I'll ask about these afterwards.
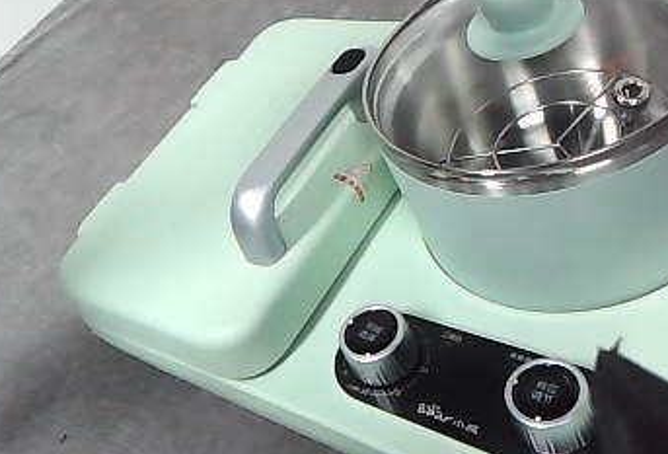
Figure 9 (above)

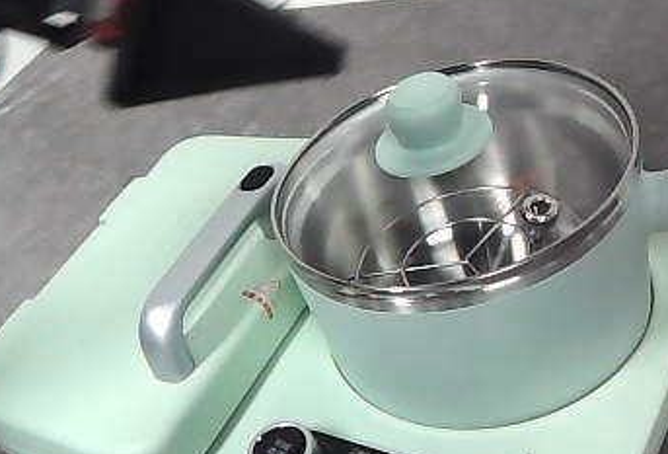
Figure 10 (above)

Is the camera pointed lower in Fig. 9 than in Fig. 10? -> Yes
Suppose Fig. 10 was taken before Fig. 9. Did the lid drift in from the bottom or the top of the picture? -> The bottom
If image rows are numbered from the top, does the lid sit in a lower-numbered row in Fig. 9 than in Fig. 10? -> Yes
